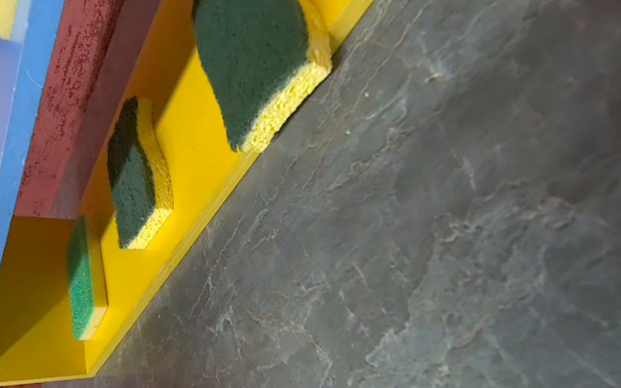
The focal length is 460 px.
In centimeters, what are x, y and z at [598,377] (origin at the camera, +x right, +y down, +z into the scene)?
(7.9, 4.9, 15.6)

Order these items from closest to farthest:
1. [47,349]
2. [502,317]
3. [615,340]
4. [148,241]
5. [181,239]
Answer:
[615,340], [502,317], [181,239], [148,241], [47,349]

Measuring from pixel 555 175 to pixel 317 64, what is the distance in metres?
0.10

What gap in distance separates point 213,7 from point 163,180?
0.13 m

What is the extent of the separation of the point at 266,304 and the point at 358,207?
0.08 meters

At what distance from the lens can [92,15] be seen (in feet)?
1.76

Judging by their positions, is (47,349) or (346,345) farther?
(47,349)

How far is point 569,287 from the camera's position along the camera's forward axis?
164 mm

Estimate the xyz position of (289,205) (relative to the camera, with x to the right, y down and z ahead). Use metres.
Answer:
(-0.014, 0.006, 0.262)

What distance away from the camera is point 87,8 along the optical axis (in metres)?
0.53

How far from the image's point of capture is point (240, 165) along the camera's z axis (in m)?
0.29

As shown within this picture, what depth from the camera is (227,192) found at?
303 mm

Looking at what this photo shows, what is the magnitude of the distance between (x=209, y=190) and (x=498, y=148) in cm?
18.0

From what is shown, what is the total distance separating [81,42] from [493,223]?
560mm

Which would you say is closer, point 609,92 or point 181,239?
point 609,92

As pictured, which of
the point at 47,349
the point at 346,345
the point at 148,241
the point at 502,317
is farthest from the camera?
the point at 47,349

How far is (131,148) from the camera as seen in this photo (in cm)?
35.3

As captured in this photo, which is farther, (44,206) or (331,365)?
(44,206)

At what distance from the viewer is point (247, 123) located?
24.1 centimetres

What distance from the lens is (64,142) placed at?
682 millimetres

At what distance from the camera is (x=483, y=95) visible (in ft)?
0.62

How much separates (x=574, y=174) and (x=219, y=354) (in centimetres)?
22.0

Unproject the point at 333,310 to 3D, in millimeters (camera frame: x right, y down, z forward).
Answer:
(8, 52, 232)
